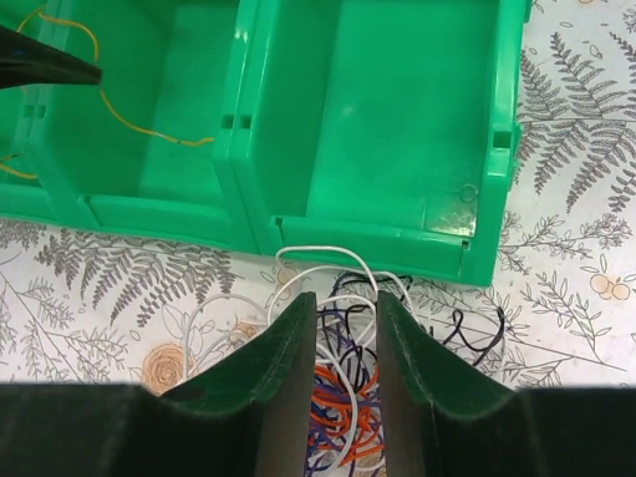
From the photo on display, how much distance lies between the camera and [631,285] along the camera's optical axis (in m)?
0.233

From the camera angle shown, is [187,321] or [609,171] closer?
[609,171]

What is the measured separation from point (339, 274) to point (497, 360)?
0.321ft

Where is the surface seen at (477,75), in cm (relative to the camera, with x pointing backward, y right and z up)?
(-27.1, 9.0, 9.2)

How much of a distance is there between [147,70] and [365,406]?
25.1 centimetres

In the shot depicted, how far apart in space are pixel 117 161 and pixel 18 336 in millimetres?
148

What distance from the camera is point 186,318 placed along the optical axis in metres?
0.310

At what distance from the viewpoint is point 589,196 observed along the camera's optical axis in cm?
24.6

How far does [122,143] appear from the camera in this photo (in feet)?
1.029

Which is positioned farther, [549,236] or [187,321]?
[187,321]

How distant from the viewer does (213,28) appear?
13.16 inches

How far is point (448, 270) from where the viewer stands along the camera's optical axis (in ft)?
0.754

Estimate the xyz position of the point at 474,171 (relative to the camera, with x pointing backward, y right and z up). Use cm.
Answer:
(-26.4, 8.6, 3.7)

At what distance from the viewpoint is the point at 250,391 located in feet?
0.251

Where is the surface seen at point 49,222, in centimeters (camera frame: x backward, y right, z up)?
(-31.5, -16.8, 1.0)

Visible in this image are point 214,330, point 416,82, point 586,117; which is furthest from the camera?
point 214,330

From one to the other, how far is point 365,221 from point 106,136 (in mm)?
164

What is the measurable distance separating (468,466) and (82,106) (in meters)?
0.292

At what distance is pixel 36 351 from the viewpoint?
1.126 feet

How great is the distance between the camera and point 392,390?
9.9cm

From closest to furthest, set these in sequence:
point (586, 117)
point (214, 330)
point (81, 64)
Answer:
1. point (81, 64)
2. point (586, 117)
3. point (214, 330)

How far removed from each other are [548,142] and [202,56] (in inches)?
8.95
